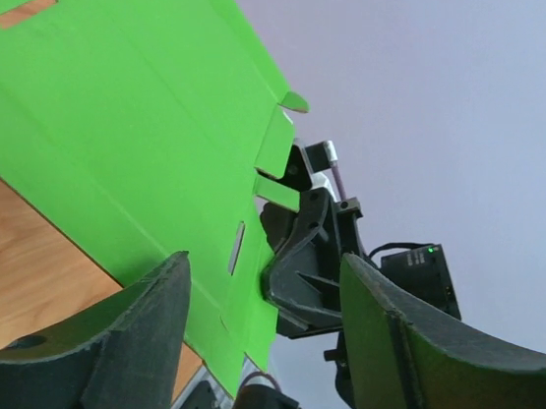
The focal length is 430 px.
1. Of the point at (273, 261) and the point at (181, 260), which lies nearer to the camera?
Pretty sure it's the point at (181, 260).
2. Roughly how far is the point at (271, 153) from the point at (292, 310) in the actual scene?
~10 centimetres
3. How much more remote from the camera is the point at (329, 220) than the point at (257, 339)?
Roughly 10 centimetres.
